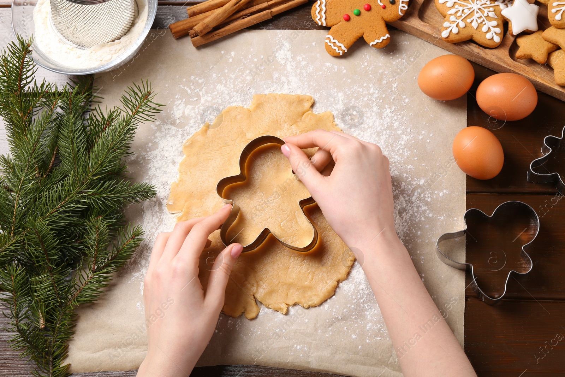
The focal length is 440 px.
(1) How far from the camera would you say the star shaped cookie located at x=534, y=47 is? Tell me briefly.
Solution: 418 mm, roughly.
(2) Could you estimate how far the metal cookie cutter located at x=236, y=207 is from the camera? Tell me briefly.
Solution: I'd say 415 mm.
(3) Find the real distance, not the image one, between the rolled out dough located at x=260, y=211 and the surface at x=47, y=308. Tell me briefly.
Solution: approx 211 mm
